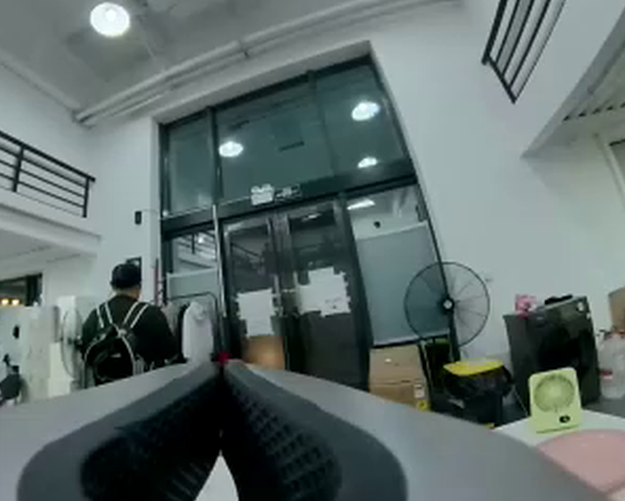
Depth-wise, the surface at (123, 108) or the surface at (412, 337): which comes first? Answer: The surface at (412, 337).
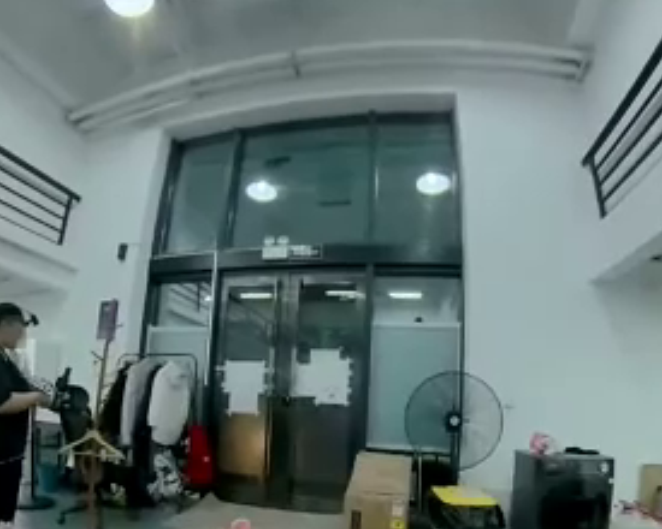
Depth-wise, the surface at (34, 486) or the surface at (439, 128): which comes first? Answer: The surface at (34, 486).
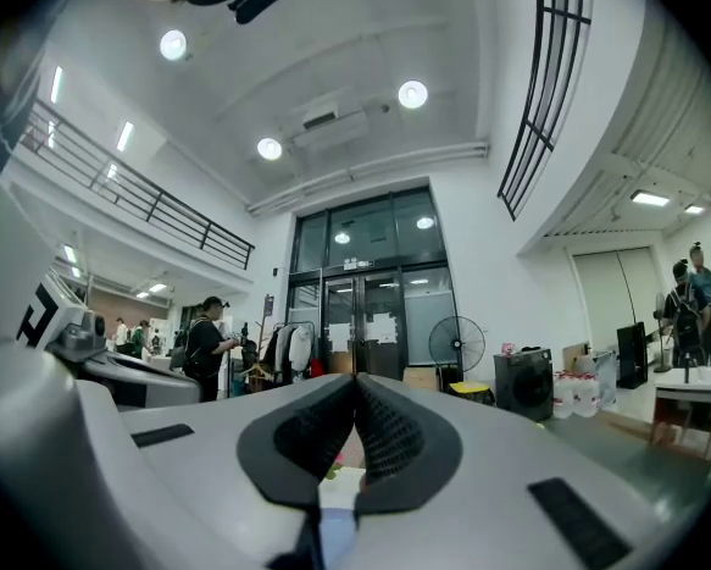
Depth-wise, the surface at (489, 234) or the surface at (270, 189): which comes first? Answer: The surface at (489, 234).
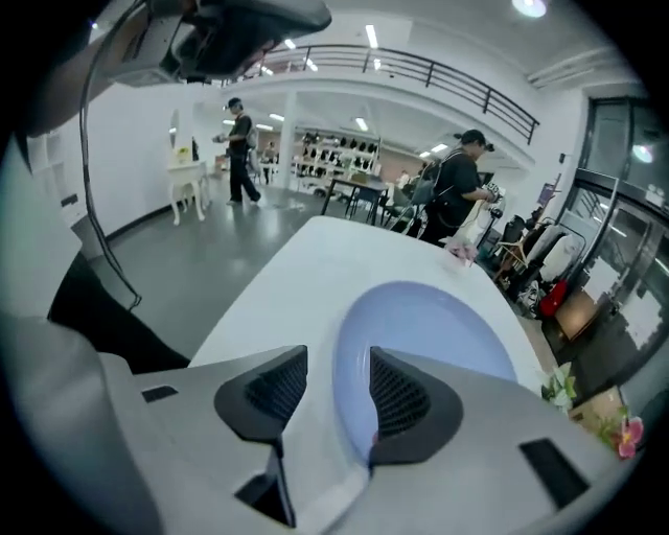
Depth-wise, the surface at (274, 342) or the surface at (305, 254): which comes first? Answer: The surface at (274, 342).
